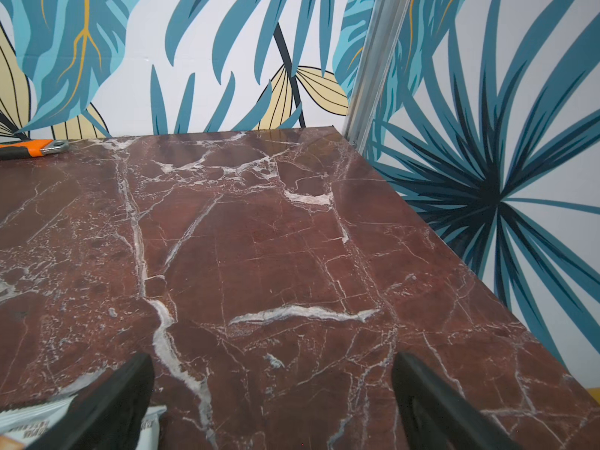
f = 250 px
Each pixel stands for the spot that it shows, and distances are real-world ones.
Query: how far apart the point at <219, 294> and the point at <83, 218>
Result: ~17.7cm
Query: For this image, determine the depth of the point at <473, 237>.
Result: ~33.9cm
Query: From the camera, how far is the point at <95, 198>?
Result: ~27.0cm
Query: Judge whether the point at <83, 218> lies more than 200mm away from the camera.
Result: yep
